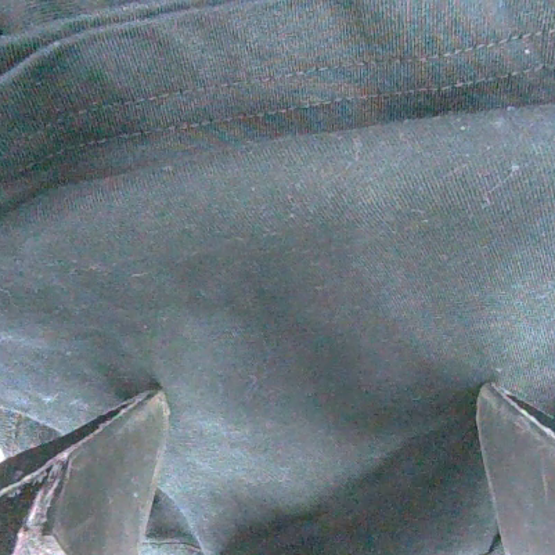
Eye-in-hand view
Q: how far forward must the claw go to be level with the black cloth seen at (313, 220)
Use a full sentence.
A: Depth-wise, along the approach, the black cloth seen at (313, 220) lies in front of the fingers by 11 mm.
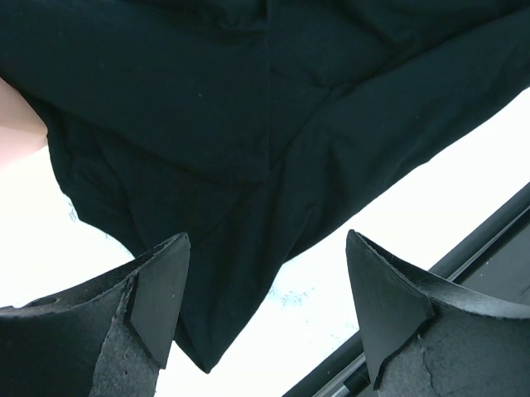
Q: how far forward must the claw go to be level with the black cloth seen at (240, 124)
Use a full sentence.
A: Depth-wise, along the approach, the black cloth seen at (240, 124) lies in front of the fingers by 151 mm.
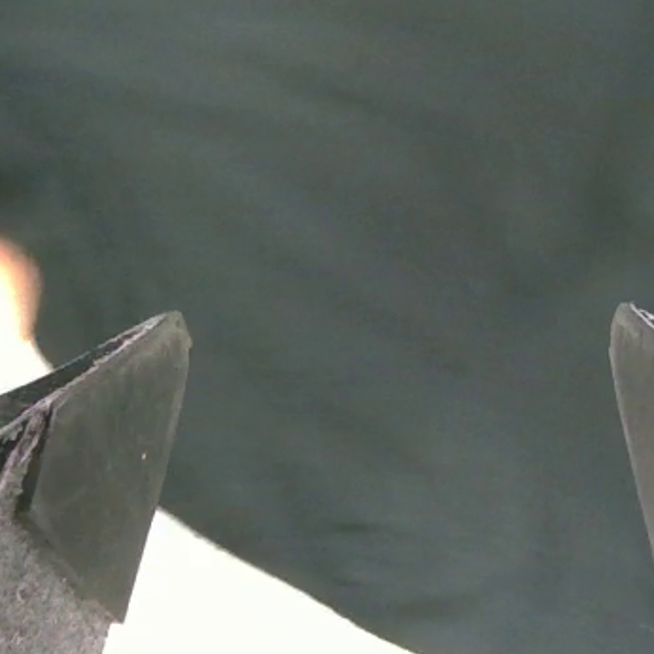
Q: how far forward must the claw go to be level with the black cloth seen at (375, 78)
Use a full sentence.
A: Depth-wise, along the approach, the black cloth seen at (375, 78) lies in front of the fingers by 157 mm.
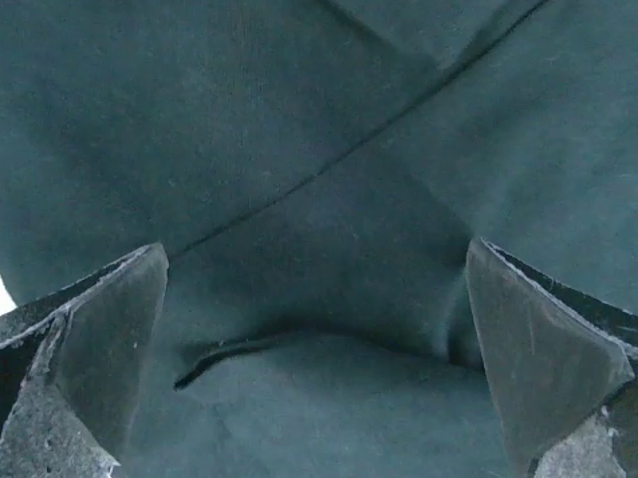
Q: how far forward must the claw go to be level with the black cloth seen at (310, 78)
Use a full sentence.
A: Depth-wise, along the approach, the black cloth seen at (310, 78) lies in front of the fingers by 35 mm.
